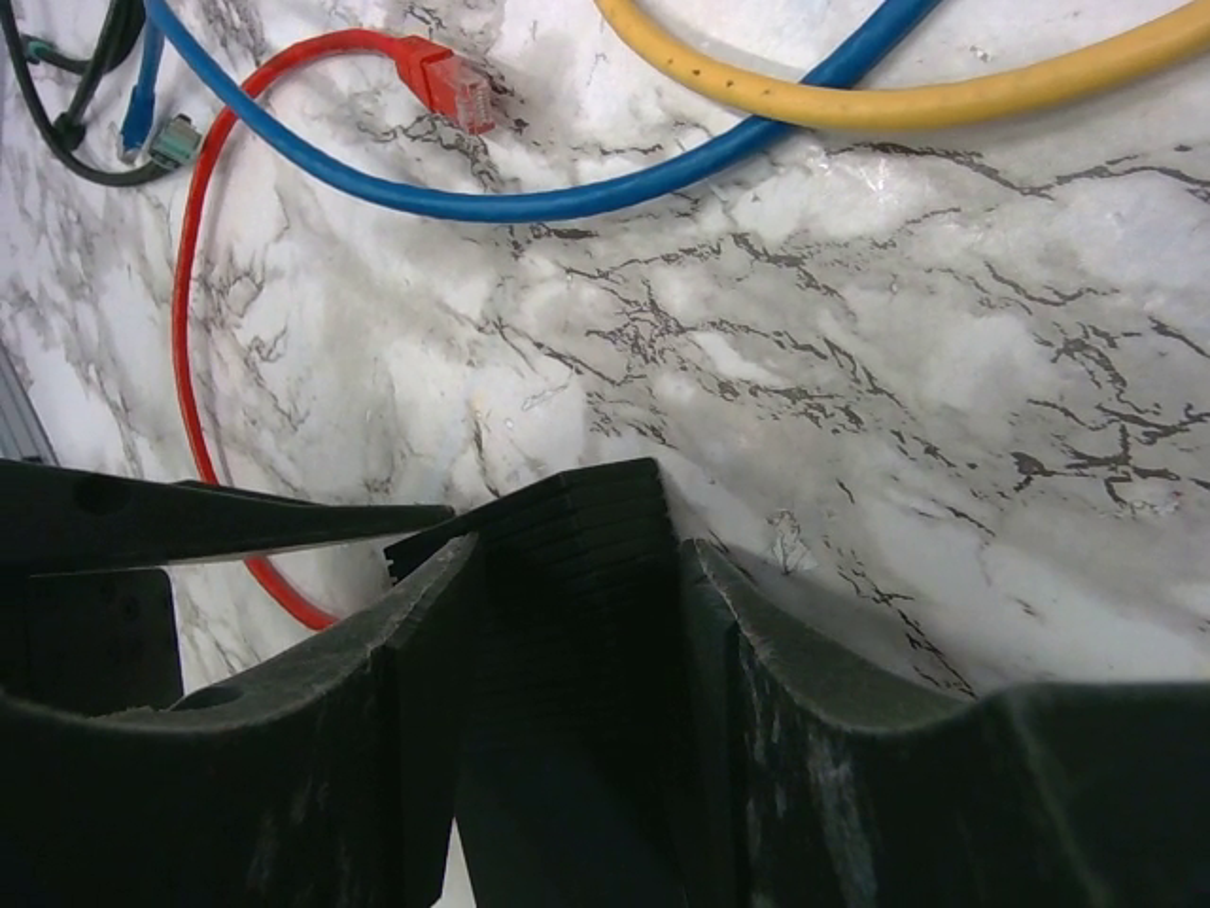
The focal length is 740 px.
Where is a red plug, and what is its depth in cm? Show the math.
Pixel: (439, 76)
Edges: (425, 106), (465, 60)
Size in pixels = √((465 − 425)² + (106 − 60)²) = 61 px
Real size ≈ 1.5 cm
Distance = focal length × real size / size in pixels = 740 × 1.5 / 61 = 18.2 cm
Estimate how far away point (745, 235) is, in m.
0.140
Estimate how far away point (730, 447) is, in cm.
14.5
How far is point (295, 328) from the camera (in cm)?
25.5
